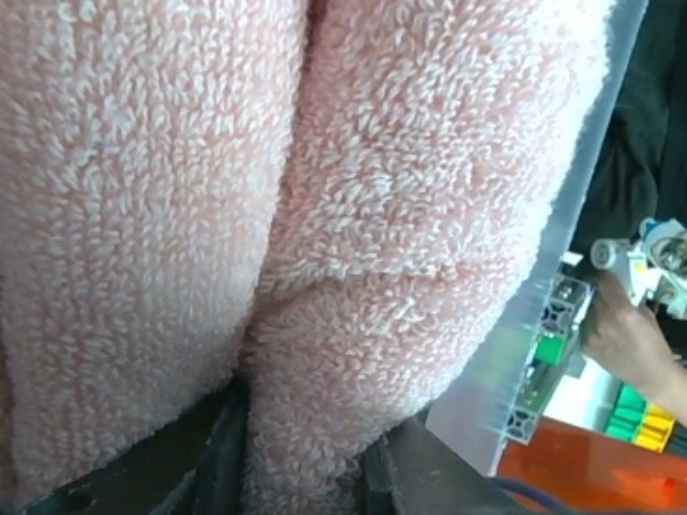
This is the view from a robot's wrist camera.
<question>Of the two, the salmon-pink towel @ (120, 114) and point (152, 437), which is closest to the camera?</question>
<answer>The salmon-pink towel @ (120, 114), I think.</answer>
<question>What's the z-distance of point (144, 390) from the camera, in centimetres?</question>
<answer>It's about 9.7 centimetres away.</answer>
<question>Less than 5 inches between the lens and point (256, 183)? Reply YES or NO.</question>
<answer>YES</answer>
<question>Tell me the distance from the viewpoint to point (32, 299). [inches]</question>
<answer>Roughly 3.4 inches from the viewpoint.</answer>
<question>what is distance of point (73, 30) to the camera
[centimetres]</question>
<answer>Estimated at 7.2 centimetres.</answer>
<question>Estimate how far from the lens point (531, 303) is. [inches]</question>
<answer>Around 24.5 inches.</answer>
